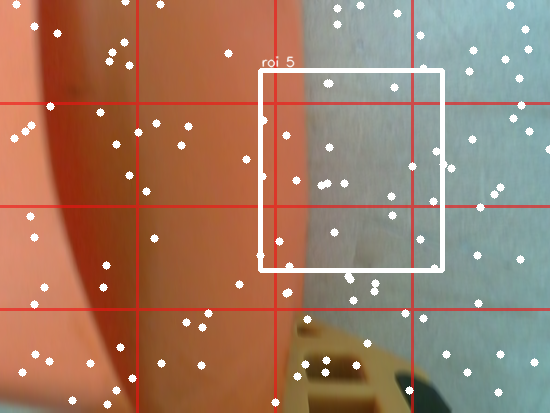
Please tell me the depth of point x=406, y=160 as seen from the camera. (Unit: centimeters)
8.6 centimetres

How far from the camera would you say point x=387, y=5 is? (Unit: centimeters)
8.3 centimetres

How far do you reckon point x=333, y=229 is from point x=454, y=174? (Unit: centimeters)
3.1 centimetres

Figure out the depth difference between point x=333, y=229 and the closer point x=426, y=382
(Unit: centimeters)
3.1 centimetres

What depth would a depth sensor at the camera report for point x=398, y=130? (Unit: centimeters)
8.6 centimetres

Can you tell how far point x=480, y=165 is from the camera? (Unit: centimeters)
8.2 centimetres

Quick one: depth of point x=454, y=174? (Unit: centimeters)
8.3 centimetres

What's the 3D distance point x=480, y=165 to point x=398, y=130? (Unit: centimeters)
2.0 centimetres

